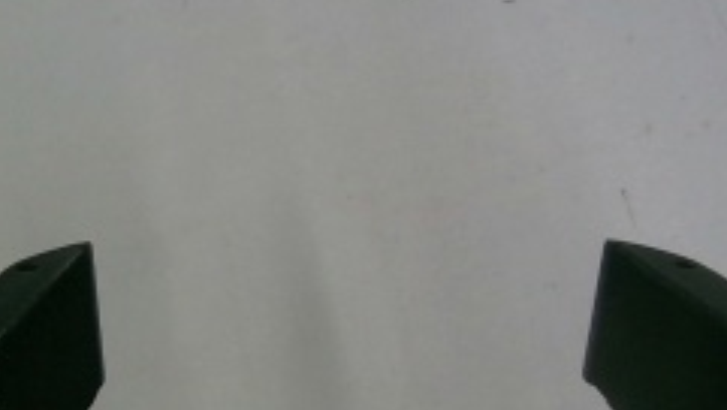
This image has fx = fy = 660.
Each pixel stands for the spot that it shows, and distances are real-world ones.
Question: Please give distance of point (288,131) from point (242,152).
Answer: 1.8 cm

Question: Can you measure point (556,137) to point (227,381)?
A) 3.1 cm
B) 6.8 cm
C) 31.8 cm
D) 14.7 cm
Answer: D)

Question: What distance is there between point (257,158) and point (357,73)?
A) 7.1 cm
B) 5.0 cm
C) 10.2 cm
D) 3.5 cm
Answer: B)

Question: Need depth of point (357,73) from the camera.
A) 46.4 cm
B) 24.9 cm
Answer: B)

